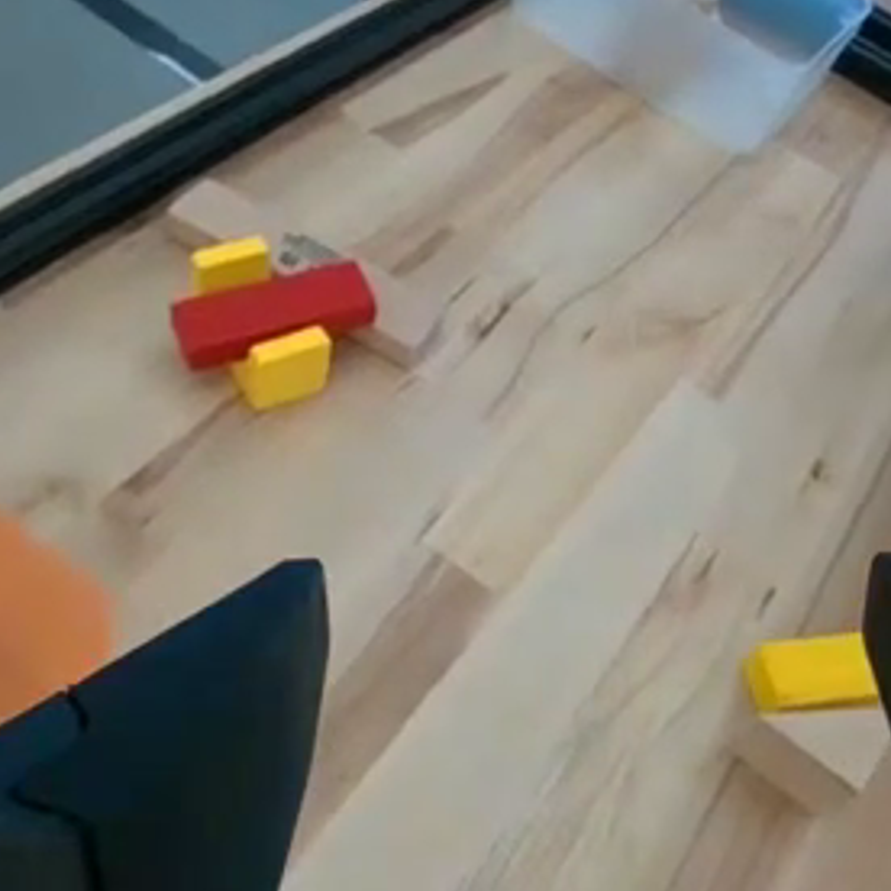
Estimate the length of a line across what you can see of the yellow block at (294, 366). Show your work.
Real size ~ 3.5 cm
Edge pixels: (240, 384), (329, 355)
Size in the image = sqrt((329 - 240)**2 + (384 - 355)**2) = 94 px
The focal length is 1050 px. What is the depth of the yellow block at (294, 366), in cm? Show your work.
Depth = focal length * real size / size in the image = 1050 * 3.5 / 94 = 39.1 cm
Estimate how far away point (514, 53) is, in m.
0.600
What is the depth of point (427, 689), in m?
0.355
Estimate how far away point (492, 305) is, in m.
0.473
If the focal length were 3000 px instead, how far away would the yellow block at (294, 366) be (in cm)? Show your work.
Depth = focal length * real size / size in the image = 3000 * 3.5 / 94 = 111.7 cm
